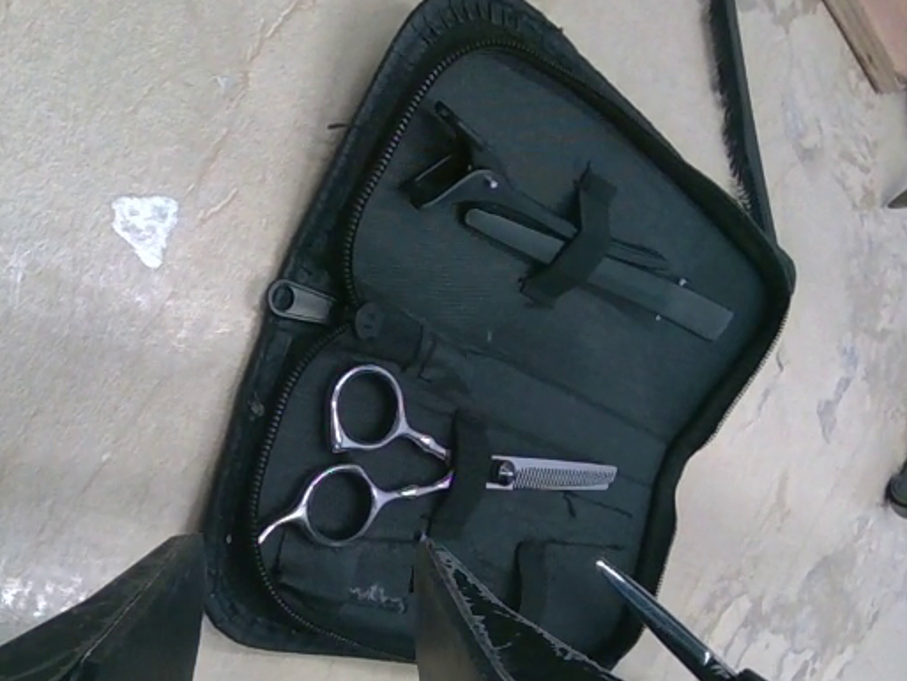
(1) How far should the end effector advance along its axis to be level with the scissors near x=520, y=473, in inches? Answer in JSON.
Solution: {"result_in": 3.4}
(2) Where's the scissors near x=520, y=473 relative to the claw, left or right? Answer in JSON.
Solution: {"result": "right"}
